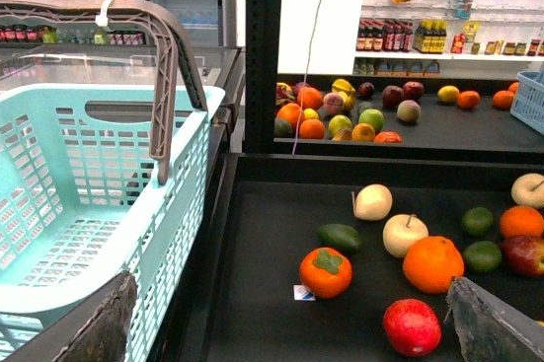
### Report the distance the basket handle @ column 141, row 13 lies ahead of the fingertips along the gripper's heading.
24.4 cm

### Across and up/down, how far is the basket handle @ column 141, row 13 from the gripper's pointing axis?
left 9.3 cm, then up 4.7 cm

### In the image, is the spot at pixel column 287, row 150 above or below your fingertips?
above

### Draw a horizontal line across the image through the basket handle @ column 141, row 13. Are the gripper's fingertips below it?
yes

